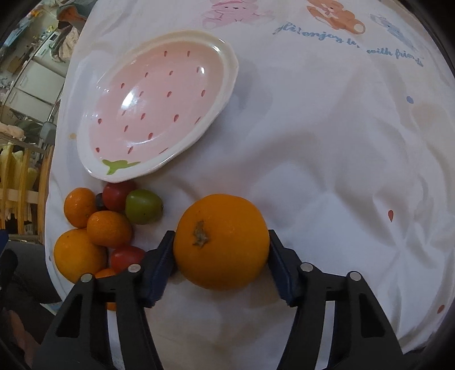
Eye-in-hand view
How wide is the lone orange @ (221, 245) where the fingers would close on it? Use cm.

I'd say 5.4 cm.

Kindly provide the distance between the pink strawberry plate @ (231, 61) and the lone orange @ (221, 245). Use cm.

Around 15.4 cm, point to point.

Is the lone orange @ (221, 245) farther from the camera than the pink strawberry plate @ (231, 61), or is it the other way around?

the pink strawberry plate

